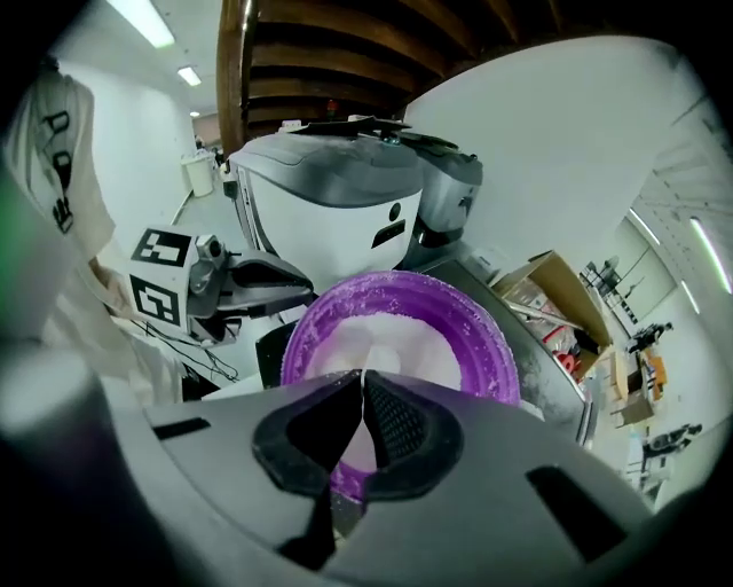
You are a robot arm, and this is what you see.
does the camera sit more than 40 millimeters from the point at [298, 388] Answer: yes
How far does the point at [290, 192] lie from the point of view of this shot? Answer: 303 millimeters
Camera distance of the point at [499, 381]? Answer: 107 millimeters
